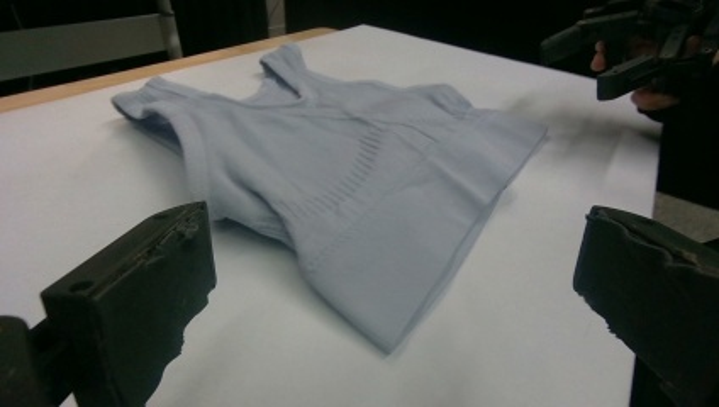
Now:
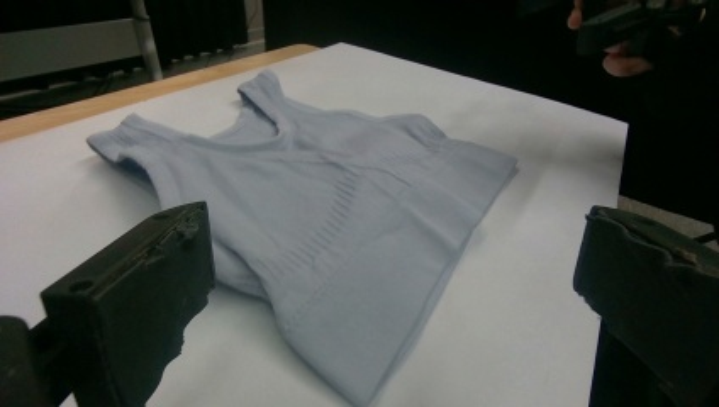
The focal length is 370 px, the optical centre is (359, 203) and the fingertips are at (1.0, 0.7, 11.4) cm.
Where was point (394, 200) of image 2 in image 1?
[421, 155]
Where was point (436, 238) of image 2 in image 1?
[465, 192]
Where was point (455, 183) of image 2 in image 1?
[483, 146]
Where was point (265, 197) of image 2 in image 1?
[288, 148]
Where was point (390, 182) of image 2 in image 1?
[417, 137]
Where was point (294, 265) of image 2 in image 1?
[317, 209]
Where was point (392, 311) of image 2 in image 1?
[420, 260]
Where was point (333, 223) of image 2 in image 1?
[357, 173]
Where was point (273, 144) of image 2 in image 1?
[296, 105]
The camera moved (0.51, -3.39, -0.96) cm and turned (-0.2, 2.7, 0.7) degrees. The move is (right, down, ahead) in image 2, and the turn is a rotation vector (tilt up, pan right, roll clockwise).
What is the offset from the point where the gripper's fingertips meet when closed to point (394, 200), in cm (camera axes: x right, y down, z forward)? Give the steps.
In image 1: (421, 155)
Lens distortion: small
With the camera's turn undone = (421, 155) rotated by (0.2, -2.7, -0.7) degrees = (403, 153)
Disparity in y = 153 − 200 = -47 px
Pixels from centre = 153 − 203 = -50 px
Depth = (focal length × move down − pixels from centre × move ahead) / disparity = (370 × (-3.39) − (-50) × (-0.96)) / (-47) = (-1254.3 − 48) / (-47) = -1302.3 / (-47) = 27.7 cm
Right of the camera = (x − centre x) × depth / focal length = (394 − 359) × 27.7 / 370 = 2.6 cm
Down from the camera = (y − centre y) × depth / focal length = (200 − 203) × 27.7 / 370 = -0.2 cm
From the fingertips = (right, down, depth) − fingertips = (2.6, -0.2, 27.7) − (1.0, 0.7, 11.4) = (1.6, -0.9, 16.3) cm
Would the fingertips close on that exact spot? no
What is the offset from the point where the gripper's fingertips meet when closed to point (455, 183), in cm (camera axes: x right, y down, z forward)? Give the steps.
In image 1: (483, 146)
Lens distortion: small
With the camera's turn undone = (483, 146) rotated by (0.2, -2.7, -0.7) degrees = (463, 144)
Disparity in y = 144 − 183 = -39 px
Pixels from centre = 144 − 203 = -59 px
Depth = (focal length × move down − pixels from centre × move ahead) / disparity = (370 × (-3.39) − (-59) × (-0.96)) / (-39) = (-1254.3 − 56.64) / (-39) = -1310.94 / (-39) = 33.6 cm
Right of the camera = (x − centre x) × depth / focal length = (455 − 359) × 33.6 / 370 = 8.7 cm
Down from the camera = (y − centre y) × depth / focal length = (183 − 203) × 33.6 / 370 = -1.8 cm
From the fingertips = (right, down, depth) − fingertips = (8.7, -1.8, 33.6) − (1.0, 0.7, 11.4) = (7.7, -2.5, 22.2) cm
Would the fingertips close on that exact spot? no
